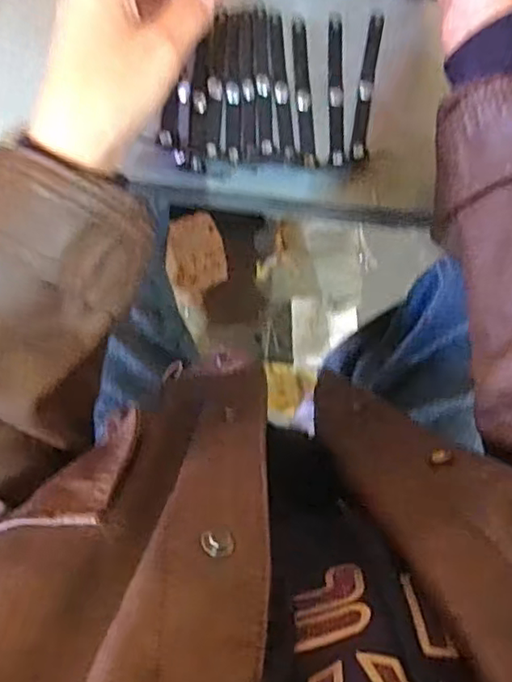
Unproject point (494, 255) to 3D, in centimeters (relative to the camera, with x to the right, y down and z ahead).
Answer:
(11.3, -4.0, 30.1)

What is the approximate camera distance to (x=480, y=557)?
0.215 m

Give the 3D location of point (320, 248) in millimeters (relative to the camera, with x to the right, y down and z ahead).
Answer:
(106, -151, 1033)

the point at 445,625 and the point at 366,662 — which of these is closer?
the point at 366,662

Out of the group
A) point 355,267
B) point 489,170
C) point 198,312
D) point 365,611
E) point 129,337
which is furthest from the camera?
point 198,312

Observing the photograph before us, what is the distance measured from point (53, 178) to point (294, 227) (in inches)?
32.26

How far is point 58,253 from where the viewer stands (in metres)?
0.254

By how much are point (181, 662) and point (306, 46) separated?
1.111 ft

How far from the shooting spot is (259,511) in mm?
211

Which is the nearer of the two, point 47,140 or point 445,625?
point 445,625

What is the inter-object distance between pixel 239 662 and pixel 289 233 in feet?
3.005

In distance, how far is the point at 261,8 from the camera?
14.69 inches

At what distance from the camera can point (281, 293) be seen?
1.060 metres

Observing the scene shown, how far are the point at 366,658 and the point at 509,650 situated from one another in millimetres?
46

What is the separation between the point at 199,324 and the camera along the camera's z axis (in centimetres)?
116.3

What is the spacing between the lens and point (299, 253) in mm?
1042

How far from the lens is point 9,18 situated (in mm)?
354

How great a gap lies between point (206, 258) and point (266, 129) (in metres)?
0.728

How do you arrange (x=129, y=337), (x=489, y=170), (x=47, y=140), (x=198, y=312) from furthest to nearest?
(x=198, y=312) > (x=129, y=337) > (x=489, y=170) > (x=47, y=140)

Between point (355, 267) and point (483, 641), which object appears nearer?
point (483, 641)

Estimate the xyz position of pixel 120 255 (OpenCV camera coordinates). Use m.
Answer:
(-0.059, -0.037, 0.275)

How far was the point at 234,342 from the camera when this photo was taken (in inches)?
48.01

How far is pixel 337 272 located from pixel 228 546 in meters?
0.872
